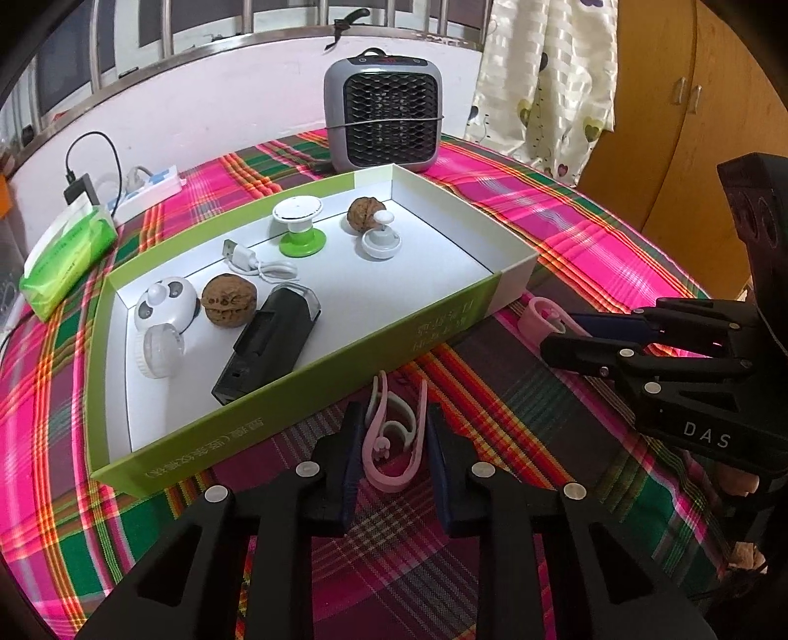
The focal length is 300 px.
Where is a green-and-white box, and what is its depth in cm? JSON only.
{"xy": [458, 267], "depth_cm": 19.1}
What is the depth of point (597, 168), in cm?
69.3
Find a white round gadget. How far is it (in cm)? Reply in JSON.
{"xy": [381, 243], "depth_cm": 18.3}
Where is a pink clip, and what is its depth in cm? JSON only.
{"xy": [542, 318], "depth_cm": 14.5}
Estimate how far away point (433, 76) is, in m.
0.209
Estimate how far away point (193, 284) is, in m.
0.174
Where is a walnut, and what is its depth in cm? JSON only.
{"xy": [228, 299], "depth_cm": 13.9}
